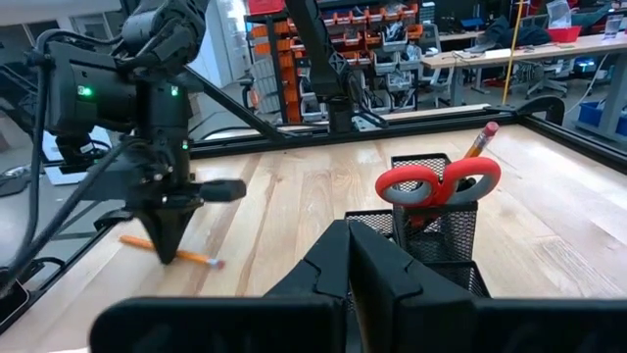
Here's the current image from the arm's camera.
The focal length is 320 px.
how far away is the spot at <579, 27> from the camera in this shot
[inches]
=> Approx. 88.7 inches.
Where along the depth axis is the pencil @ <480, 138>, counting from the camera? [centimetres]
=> Approx. 19.3 centimetres.
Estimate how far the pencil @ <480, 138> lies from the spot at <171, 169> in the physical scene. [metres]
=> Approx. 0.285 metres.
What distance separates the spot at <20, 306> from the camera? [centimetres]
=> Approx. 31.9 centimetres.
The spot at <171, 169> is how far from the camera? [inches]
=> Approx. 12.9 inches.
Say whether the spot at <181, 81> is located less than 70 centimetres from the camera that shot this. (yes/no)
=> Yes.
